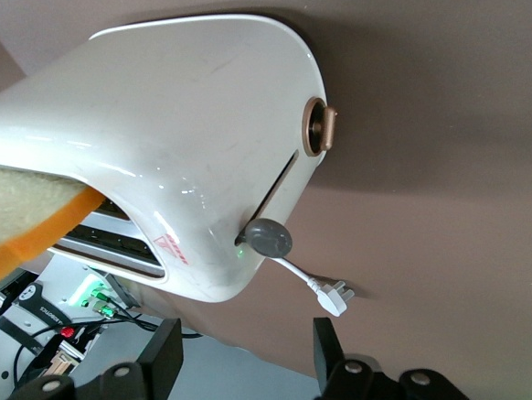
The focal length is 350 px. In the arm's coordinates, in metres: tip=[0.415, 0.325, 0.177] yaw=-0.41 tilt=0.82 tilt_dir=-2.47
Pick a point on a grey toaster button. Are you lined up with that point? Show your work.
Grey toaster button: pixel (266, 239)
Spot straight below the gripper: (364, 113)
Gap right in the picture ~ -0.010 m
Gap up in the picture ~ 0.013 m (measured parallel to the ground, though from here the point appears below the landing spot)
Picture right, in the arm's axes = (cos(yaw), sin(yaw)) = (cos(-0.41), sin(-0.41)) = (0.917, -0.399)
Picture up, in the arm's axes = (-sin(yaw), cos(yaw)) = (0.399, 0.917)
Move = gap right * picture right + gap up * picture up = -0.010 * (0.917, -0.399) + 0.013 * (0.399, 0.917) = (-0.004, 0.016) m
New position = tip + move = (0.415, 0.325) + (-0.004, 0.016) = (0.411, 0.341) m
Distance to move = sqrt((-0.004)**2 + 0.016**2) = 0.016 m
Lined up (within 0.02 m)? 0.016 < 0.02, so yes
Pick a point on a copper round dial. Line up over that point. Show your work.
Copper round dial: pixel (319, 129)
Spot straight below the gripper: (364, 113)
Gap right in the picture ~ -0.020 m
Gap up in the picture ~ 0.009 m (measured parallel to the ground, though from here the point appears below the landing spot)
Picture right, in the arm's axes = (cos(yaw), sin(yaw)) = (cos(-0.41), sin(-0.41)) = (0.917, -0.399)
Picture up, in the arm's axes = (-sin(yaw), cos(yaw)) = (0.399, 0.917)
Move = gap right * picture right + gap up * picture up = -0.020 * (0.917, -0.399) + 0.009 * (0.399, 0.917) = (-0.015, 0.016) m
New position = tip + move = (0.415, 0.325) + (-0.015, 0.016) = (0.400, 0.341) m
Distance to move = sqrt((-0.015)**2 + 0.016**2) = 0.022 m
Lined up to begin with (within 0.02 m)? 0.022 >= 0.02, so no
